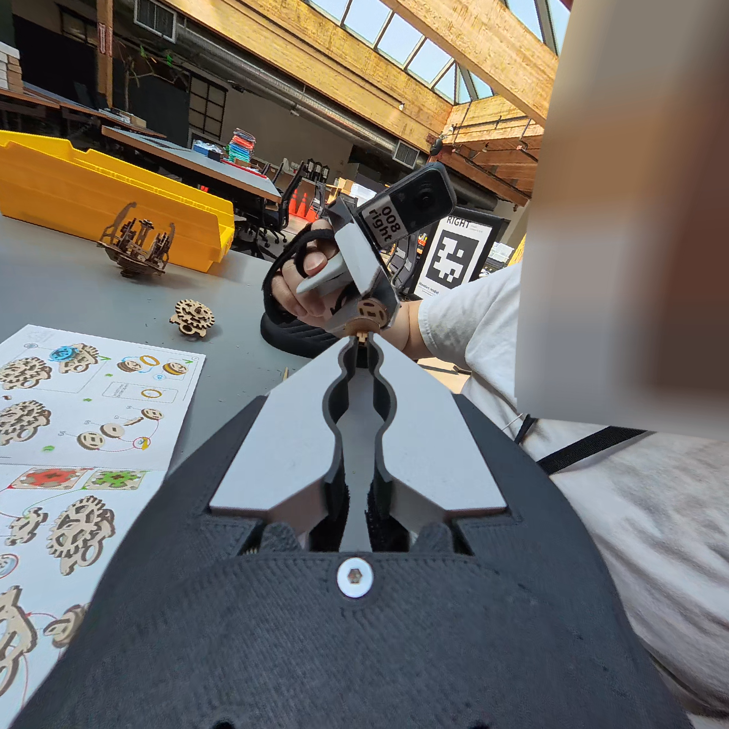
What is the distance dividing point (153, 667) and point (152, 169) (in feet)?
6.488

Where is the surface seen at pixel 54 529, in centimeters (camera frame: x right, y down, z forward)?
(-14.8, 7.9, 14.6)

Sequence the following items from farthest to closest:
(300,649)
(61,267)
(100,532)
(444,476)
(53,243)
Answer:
(53,243) → (61,267) → (100,532) → (444,476) → (300,649)

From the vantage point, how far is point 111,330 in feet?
1.015

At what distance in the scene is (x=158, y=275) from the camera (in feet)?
1.496

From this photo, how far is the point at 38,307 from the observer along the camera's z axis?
297mm

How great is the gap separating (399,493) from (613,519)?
0.894ft

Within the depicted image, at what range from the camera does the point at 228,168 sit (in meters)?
2.016

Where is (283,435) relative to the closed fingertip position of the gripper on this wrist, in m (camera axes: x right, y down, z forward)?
(-0.021, 0.033, -0.071)

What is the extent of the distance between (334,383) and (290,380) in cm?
1.5

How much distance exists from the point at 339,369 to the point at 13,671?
16.2 cm

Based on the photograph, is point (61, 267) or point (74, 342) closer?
point (74, 342)

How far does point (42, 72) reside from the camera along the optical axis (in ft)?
15.877

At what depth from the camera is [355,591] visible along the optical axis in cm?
5.3

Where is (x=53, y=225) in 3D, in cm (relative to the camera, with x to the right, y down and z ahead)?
(-45.9, -20.4, 45.1)

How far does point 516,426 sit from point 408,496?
0.301 m

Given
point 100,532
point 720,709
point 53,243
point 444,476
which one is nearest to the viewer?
point 444,476

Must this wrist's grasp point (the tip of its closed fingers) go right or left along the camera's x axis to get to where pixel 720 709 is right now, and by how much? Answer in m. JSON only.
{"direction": "right", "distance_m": 0.250}

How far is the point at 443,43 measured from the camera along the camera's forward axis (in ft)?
11.775

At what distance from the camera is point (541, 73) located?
3.862 metres

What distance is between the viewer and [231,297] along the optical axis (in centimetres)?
49.0

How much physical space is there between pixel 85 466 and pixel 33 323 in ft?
0.606

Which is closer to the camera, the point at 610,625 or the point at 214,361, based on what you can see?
the point at 610,625

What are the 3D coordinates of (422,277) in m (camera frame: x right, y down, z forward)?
(0.193, -0.292, 1.025)

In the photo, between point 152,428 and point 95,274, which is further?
point 95,274

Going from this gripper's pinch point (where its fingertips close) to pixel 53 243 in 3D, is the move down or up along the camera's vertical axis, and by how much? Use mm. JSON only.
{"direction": "up", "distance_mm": 151}

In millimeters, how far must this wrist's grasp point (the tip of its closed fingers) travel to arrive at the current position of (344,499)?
149
